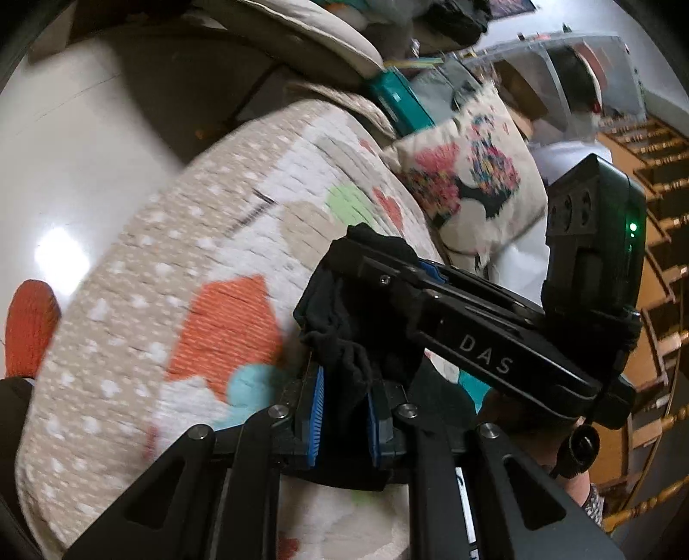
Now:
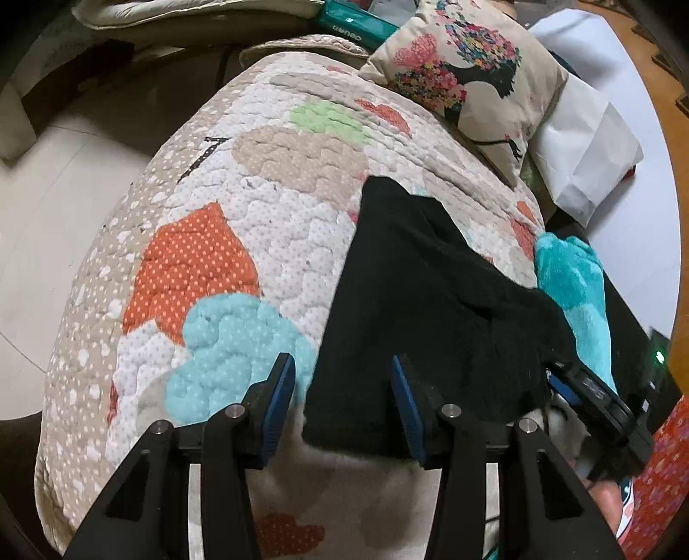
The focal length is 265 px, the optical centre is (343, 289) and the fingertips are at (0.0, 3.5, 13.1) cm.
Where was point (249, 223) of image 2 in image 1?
[286, 305]
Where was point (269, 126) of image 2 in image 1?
[310, 203]
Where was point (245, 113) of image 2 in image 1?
[292, 176]
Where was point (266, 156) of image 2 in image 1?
[304, 237]
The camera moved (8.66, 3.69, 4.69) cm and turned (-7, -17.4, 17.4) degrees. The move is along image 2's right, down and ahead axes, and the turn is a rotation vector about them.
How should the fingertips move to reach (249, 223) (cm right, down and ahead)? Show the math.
Match in image 1: (286, 305)
Lens distortion: small
Corrected for the turn = (286, 305) rotated by (7, 17.4, -17.4) degrees = (369, 277)
Parallax in x = 369 - 249 = 120 px
Pixels from centre = 369 - 343 = 26 px
Depth = (focal length * move right - pixels from centre * move ahead) / parallax = (265 * 8.66 - 26 * 4.69) / 120 = (2294.9 - 121.94) / 120 = 2172.96 / 120 = 18.1 cm
Right of the camera ~ -6.9 cm
Down from the camera ~ -4.8 cm
Offset = (right, down, depth) - fingertips = (-6.9, -4.8, 18.1) - (0.0, 3.5, 13.1) = (-6.9, -8.3, 5.0) cm
Between the fingers? no
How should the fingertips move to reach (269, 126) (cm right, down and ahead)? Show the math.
Match in image 1: (310, 203)
Lens distortion: too large to triangulate
Depth ~ 21.8 cm
Right of the camera ~ -7.3 cm
Down from the camera ~ -16.1 cm
Offset = (right, down, depth) - fingertips = (-7.3, -16.1, 21.8) - (0.0, 3.5, 13.1) = (-7.3, -19.6, 8.7) cm
Between the fingers? no
